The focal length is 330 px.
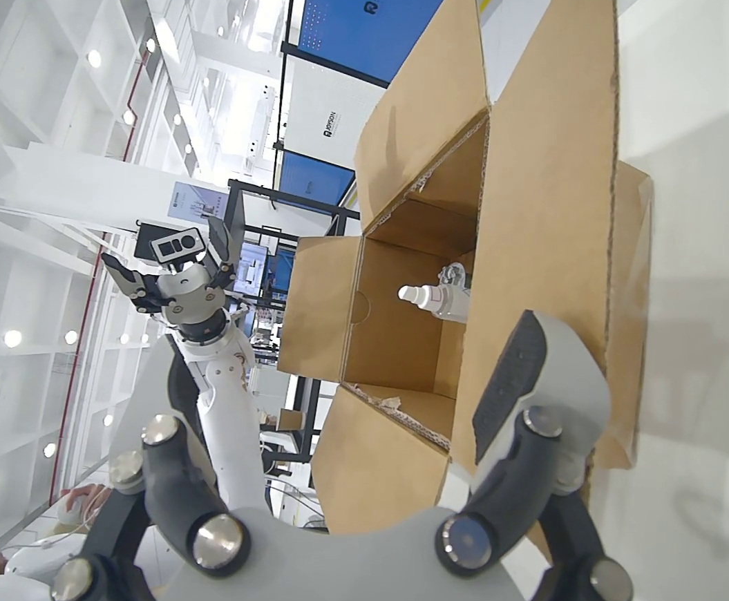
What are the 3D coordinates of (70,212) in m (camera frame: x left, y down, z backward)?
(3.163, -0.919, -3.367)

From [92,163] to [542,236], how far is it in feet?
15.476

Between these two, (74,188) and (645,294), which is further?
(74,188)

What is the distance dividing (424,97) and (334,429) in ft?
1.245

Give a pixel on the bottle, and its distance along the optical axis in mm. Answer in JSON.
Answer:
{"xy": [440, 301], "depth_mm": 353}

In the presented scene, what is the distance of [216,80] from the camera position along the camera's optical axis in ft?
16.553

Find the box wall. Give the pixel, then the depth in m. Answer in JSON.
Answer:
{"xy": [535, 224], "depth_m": 0.138}

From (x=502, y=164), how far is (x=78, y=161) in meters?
4.723

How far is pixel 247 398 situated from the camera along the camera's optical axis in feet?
1.585

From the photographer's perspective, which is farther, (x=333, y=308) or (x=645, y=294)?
(x=333, y=308)

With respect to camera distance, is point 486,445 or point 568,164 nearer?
point 486,445

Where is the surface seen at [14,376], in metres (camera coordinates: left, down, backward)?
(4.124, 0.913, -3.605)

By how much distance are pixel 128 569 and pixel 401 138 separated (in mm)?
368

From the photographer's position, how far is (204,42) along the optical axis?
450.6cm

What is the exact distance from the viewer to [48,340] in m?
4.043

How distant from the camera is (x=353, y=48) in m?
2.497

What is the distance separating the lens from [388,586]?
0.169 feet

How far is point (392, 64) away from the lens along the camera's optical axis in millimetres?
2588

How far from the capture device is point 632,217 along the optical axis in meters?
0.245
